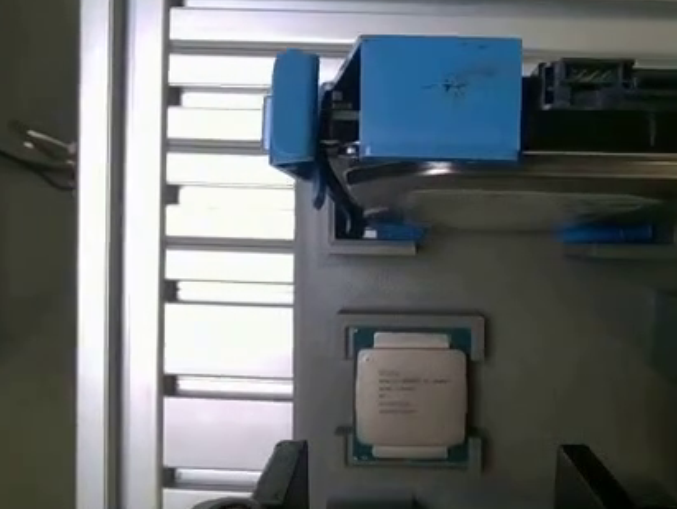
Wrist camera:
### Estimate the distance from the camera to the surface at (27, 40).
109.3 centimeters

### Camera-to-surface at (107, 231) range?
27.4 centimeters

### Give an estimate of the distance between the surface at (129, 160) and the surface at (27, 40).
96.7 centimeters

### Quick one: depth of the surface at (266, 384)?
27.2 centimeters

